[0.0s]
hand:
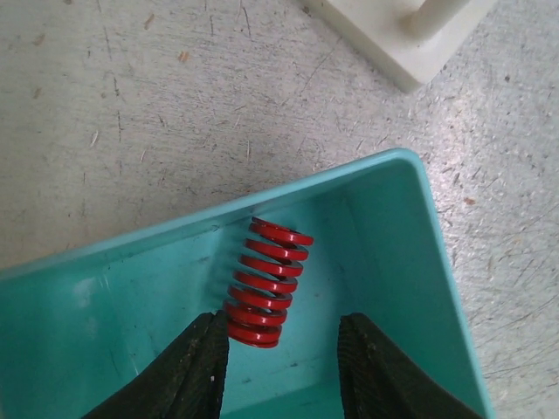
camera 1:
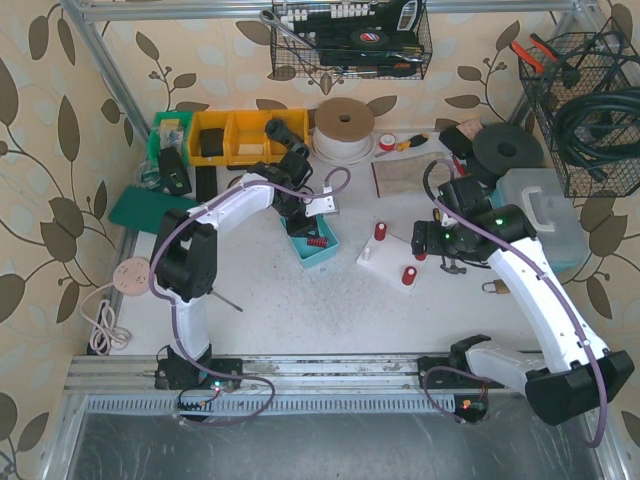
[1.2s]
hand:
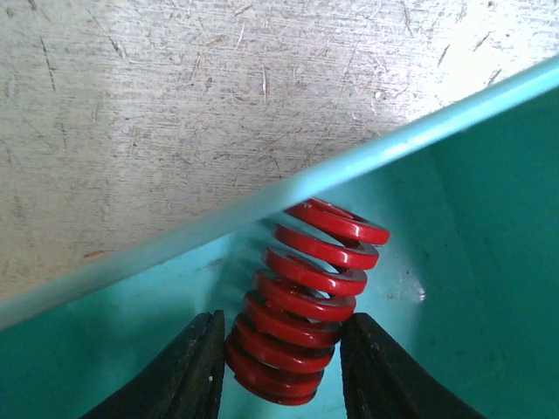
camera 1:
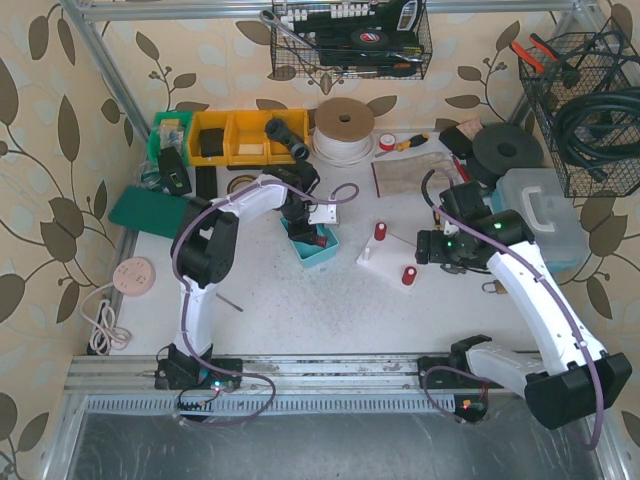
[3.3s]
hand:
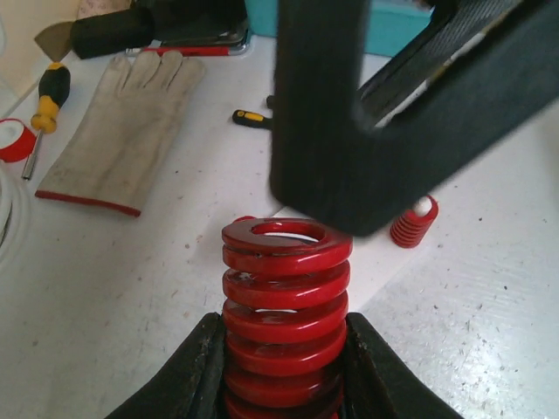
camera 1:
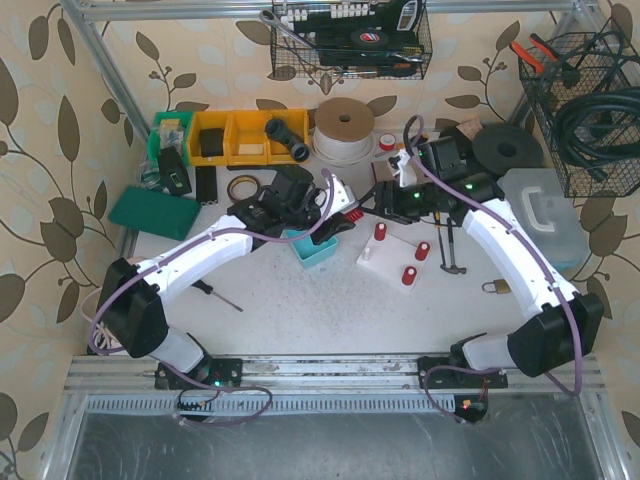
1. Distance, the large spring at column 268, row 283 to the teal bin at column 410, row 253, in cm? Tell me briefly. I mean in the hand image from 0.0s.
Close to 5.7 centimeters.
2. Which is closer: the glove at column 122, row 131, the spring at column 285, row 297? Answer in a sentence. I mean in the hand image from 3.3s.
The spring is the nearer one.
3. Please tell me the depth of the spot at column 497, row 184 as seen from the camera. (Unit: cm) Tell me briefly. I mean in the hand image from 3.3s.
Approximately 36.5 centimeters.
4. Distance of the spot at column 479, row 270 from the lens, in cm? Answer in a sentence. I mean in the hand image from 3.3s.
The depth is 31.9 centimeters.
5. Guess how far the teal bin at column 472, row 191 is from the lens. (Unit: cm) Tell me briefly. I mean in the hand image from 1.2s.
Maybe 9.6 centimeters.
